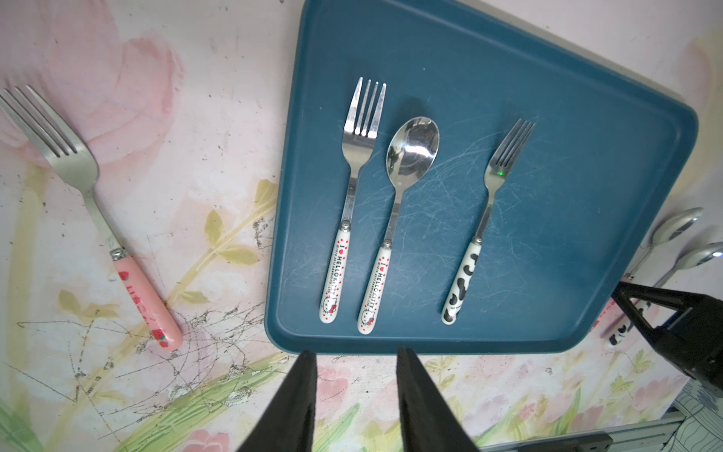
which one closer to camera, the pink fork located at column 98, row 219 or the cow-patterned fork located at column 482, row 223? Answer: the pink fork
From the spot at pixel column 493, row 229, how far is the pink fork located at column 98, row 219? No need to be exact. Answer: 12 inches
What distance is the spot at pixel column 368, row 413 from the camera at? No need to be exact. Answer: 11 inches
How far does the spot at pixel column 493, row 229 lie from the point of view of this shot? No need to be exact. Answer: 9 inches
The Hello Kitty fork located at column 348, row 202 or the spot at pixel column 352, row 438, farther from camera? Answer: the spot at pixel column 352, row 438
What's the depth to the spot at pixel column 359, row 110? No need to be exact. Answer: 7 inches
